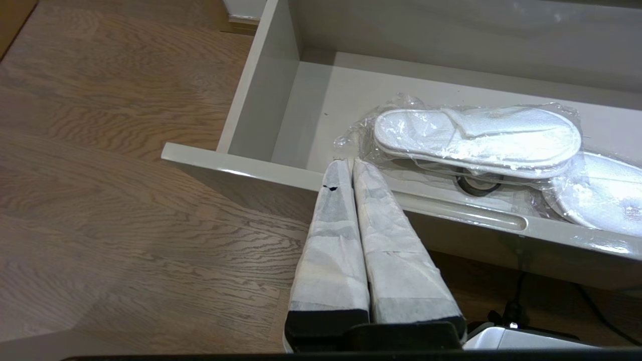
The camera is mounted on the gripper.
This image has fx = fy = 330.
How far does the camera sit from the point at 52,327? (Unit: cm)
approximately 91.6 centimeters
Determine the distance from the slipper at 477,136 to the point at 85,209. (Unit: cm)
approximately 111.2 centimeters
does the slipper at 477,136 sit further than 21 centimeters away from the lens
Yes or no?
yes
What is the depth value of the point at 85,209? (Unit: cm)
approximately 100.8 centimeters
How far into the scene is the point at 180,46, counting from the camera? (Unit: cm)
approximately 113.7 centimeters
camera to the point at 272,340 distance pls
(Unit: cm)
approximately 83.6 centimeters
